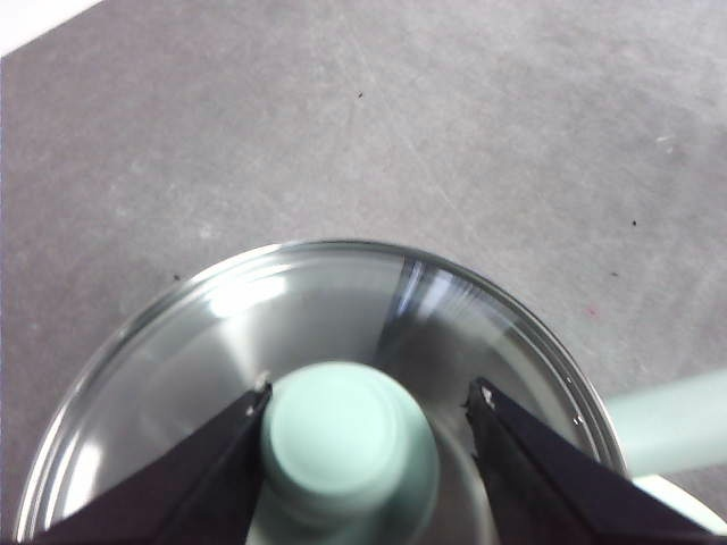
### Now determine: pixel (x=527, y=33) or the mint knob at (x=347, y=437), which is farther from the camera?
pixel (x=527, y=33)

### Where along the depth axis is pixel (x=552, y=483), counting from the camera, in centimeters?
about 7.8 cm

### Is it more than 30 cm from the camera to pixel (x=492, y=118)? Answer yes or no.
yes

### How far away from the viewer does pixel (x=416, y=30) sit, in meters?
about 0.506 m

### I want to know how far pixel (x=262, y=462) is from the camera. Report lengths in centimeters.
about 10.7 cm

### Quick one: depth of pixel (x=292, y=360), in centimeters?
about 17.5 cm

